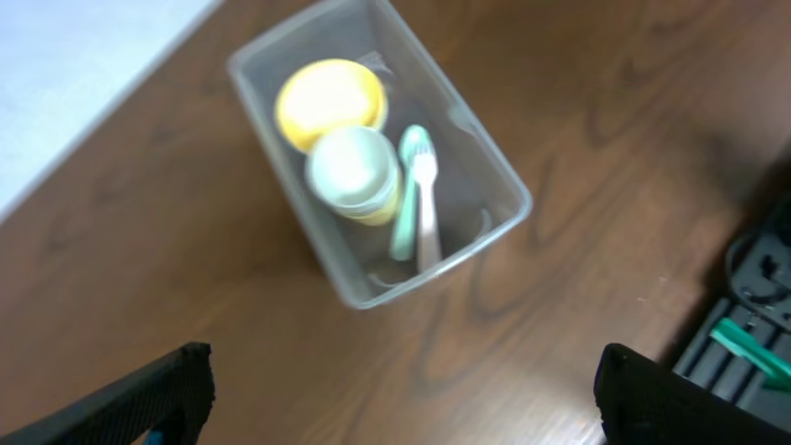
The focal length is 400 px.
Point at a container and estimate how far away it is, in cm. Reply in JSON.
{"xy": [352, 30], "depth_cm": 47.3}
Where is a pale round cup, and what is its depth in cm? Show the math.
Pixel: (352, 172)
Opposite edges: (305, 175), (399, 175)
Span in pixels = 399 - 305 = 94 px
Real span ≈ 8.2 cm
Depth = focal length · real span / span in pixels = 400 · 8.2 / 94 = 34.9 cm
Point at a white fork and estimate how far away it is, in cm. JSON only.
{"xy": [422, 158], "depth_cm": 45.8}
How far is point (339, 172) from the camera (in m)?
0.356
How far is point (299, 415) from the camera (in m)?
0.415
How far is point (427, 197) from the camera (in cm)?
44.9
